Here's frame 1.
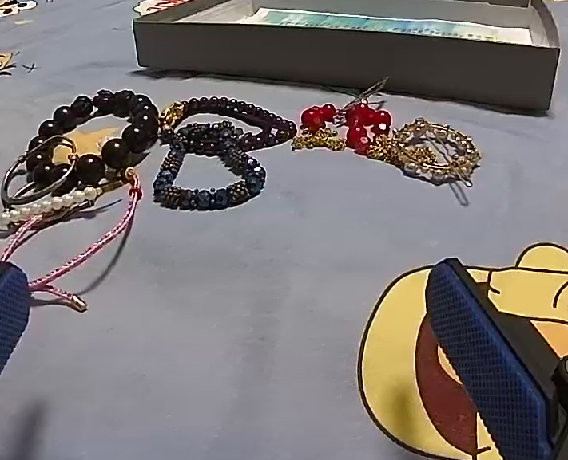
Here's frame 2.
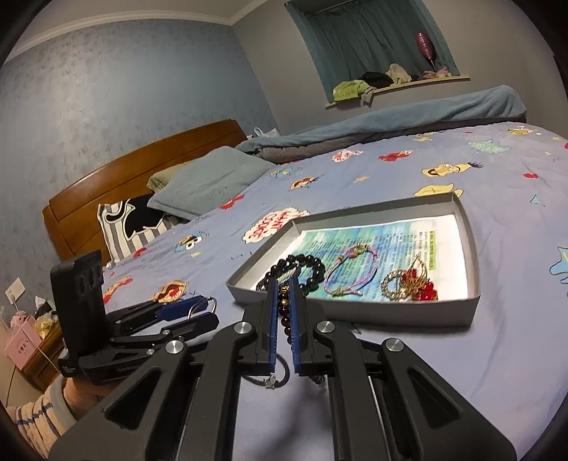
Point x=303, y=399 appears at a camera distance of 13.2 cm.
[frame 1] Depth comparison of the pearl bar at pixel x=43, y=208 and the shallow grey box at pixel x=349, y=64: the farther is the shallow grey box.
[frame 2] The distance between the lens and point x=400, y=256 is 23.2 cm.
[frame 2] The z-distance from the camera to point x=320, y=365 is 6.5 cm.
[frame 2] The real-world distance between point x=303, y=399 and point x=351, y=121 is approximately 122.6 cm.
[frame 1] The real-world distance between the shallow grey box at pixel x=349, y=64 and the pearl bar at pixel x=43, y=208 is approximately 18.8 cm.
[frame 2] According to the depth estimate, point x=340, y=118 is 204.1 cm from the camera.
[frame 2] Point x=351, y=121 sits 104.0 cm from the camera.
